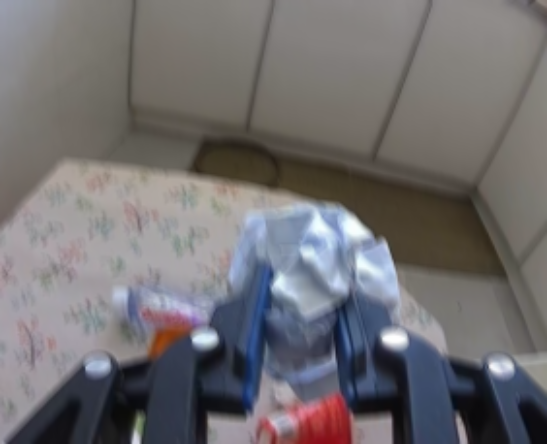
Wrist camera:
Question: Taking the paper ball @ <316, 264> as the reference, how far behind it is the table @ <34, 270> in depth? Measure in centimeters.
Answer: 25.0 cm

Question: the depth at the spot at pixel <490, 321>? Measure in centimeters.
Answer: 75.8 cm

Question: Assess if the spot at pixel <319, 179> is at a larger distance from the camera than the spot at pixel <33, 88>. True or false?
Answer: True

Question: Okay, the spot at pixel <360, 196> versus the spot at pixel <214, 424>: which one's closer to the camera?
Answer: The spot at pixel <214, 424>

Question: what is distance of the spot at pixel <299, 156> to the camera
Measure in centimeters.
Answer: 112.5 cm

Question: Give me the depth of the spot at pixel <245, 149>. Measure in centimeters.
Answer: 110.9 cm

